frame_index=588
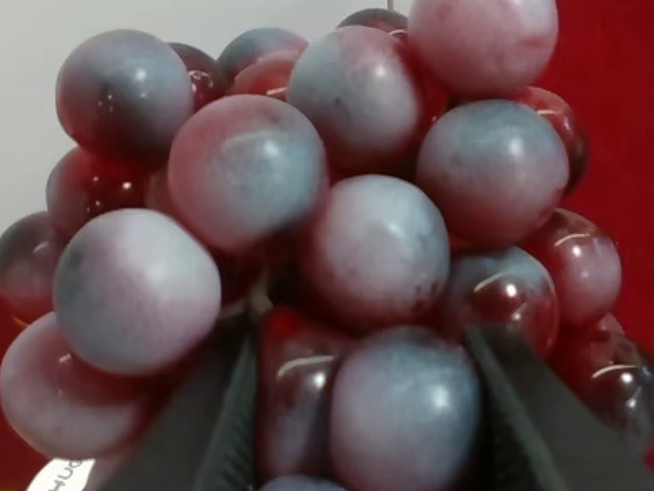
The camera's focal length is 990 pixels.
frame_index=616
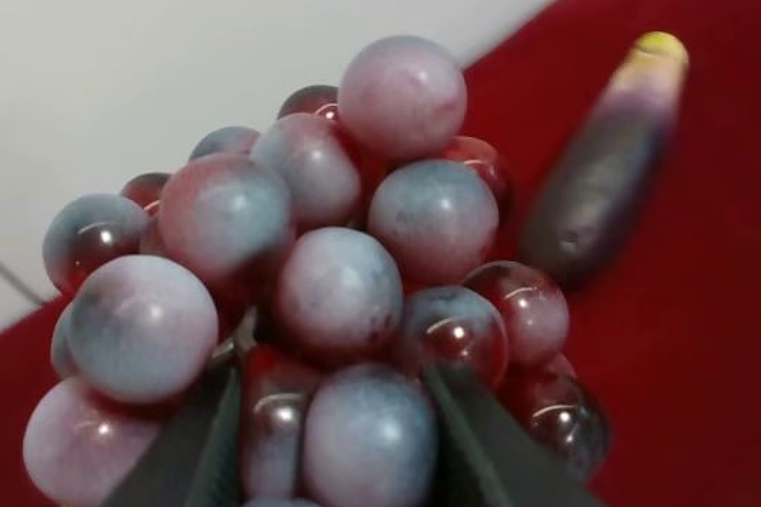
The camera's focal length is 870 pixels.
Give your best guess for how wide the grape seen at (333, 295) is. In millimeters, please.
16 mm
